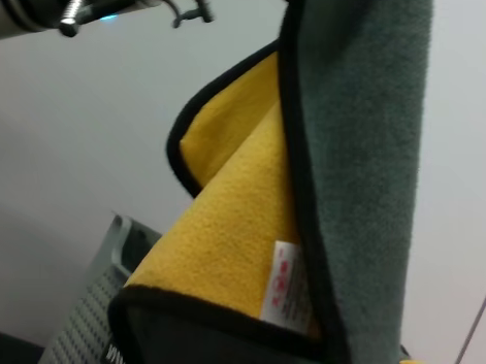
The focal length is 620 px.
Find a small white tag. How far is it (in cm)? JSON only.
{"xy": [287, 306], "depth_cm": 21.0}
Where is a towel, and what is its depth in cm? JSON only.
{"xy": [294, 152], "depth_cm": 22.6}
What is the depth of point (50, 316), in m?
0.749
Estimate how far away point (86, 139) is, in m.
0.748
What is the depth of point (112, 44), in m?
0.753
